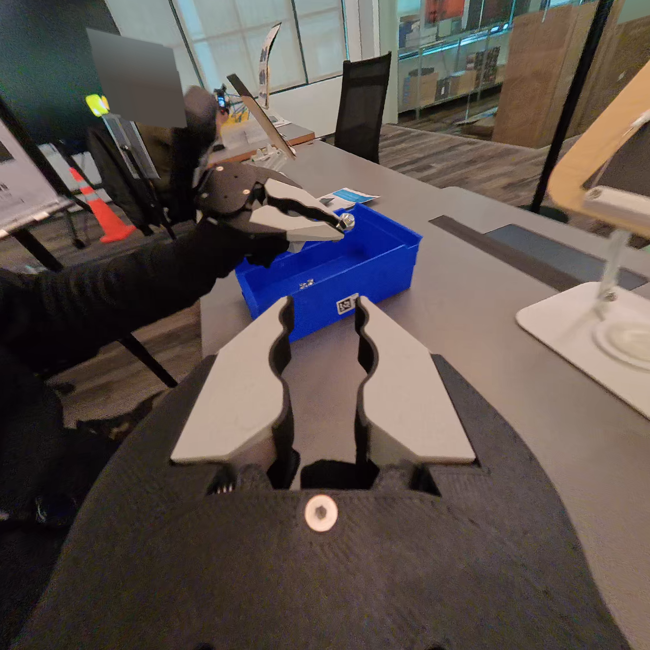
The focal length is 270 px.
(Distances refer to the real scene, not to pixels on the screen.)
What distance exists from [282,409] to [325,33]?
228.40 inches

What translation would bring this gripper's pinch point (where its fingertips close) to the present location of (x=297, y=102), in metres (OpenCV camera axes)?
(-0.435, -3.482, 4.138)

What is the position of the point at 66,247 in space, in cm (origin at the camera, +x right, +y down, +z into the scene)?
(-298.9, -89.9, 315.4)

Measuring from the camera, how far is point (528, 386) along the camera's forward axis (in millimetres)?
334

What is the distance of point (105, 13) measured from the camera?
231.0 centimetres

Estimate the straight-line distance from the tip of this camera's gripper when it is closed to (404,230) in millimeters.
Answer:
367

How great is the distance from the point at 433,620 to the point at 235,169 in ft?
1.184

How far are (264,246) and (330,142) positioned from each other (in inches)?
200.23

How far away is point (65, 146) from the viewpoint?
2698 millimetres

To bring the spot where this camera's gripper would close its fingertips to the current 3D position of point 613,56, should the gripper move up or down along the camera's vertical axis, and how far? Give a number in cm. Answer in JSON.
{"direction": "up", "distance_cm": 230.4}

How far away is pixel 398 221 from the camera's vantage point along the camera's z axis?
712mm

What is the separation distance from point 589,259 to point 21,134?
1.054 metres

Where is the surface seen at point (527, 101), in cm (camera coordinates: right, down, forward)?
(190.4, -209.8, 255.9)

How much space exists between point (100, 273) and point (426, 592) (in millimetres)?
435

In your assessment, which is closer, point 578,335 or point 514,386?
point 514,386

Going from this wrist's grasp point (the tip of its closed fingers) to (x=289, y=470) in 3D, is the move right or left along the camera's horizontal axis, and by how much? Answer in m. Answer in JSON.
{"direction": "left", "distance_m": 0.040}

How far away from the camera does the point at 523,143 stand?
2.725 meters

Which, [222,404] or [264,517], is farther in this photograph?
[222,404]

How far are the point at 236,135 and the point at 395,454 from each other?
2.191 m

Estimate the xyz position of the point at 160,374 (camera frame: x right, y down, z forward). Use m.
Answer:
(-0.514, 0.156, 0.852)

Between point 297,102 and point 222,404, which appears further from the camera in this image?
point 297,102

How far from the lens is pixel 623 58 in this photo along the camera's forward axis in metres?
2.397

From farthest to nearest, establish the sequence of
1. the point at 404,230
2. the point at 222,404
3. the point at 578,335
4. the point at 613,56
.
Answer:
1. the point at 613,56
2. the point at 404,230
3. the point at 578,335
4. the point at 222,404

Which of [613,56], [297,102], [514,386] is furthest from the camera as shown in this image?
[297,102]

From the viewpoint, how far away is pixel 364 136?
1.451m

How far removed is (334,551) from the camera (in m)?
0.045

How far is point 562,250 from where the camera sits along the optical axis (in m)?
0.503
